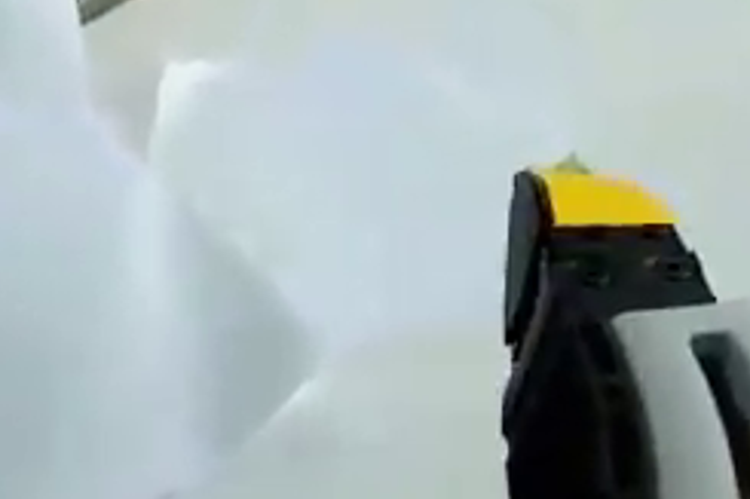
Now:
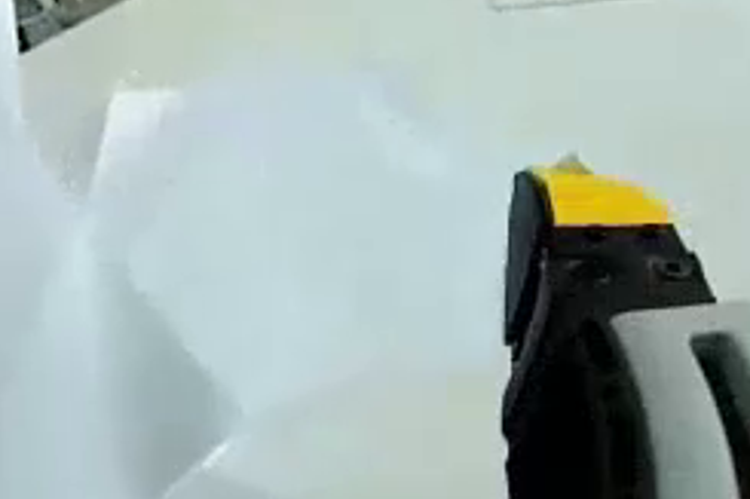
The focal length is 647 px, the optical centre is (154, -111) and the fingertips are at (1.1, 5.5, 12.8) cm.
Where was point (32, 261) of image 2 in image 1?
[96, 226]
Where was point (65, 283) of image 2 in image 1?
[131, 247]
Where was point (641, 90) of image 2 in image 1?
[679, 38]
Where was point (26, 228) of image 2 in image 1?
[89, 193]
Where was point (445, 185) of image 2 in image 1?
[501, 135]
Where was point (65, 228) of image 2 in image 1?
[129, 193]
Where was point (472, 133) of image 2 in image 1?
[518, 92]
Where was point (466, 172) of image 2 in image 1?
[515, 127]
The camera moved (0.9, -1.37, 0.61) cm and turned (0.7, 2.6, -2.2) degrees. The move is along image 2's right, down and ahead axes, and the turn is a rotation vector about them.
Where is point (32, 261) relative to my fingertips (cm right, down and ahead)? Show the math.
Match in image 1: (96, 226)
Lens distortion: too large to triangulate
Depth ≈ 19.6 cm
Right of the camera ≈ -4.3 cm
Down from the camera ≈ 13.0 cm
From the fingertips = (right, down, depth) - fingertips = (-4.3, 13.0, 19.6) - (1.1, 5.5, 12.8) = (-5.4, 7.5, 6.8) cm
If I closed now, would that point be between the fingertips? no
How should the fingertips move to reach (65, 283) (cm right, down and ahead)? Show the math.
Match in image 1: (131, 247)
Lens distortion: too large to triangulate
Depth ≈ 19.1 cm
Right of the camera ≈ -3.0 cm
Down from the camera ≈ 13.5 cm
From the fingertips = (right, down, depth) - fingertips = (-3.0, 13.5, 19.1) - (1.1, 5.5, 12.8) = (-4.1, 8.0, 6.3) cm
If I closed now, would that point be between the fingertips? no
